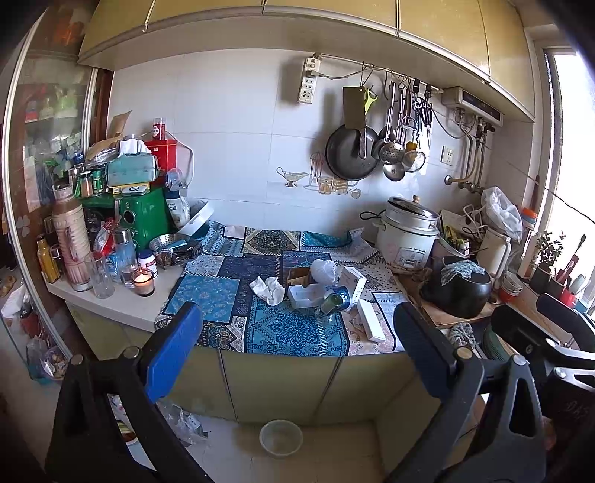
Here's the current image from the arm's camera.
**Please tell me the depth of the tabletop seen at x=119, y=308 as seen from the camera. I need it in metres. A rough figure will do. Digits only.**
0.47

**What is the distance between the camera and the spot at pixel x=315, y=323? I need it in metres. A rough figure will do. Digits only.**
0.57

**farther from camera: the spot at pixel x=122, y=326 or the spot at pixel x=208, y=75?**
spot at pixel x=208, y=75

**What's the length of the vector from the tabletop seen at x=119, y=308 to the spot at pixel x=184, y=377? I need it in metres. A rough figure will do. Digits only.**
0.34

**Would you say the spot at pixel x=218, y=251 sits under 0.5 m away from the camera?**
No

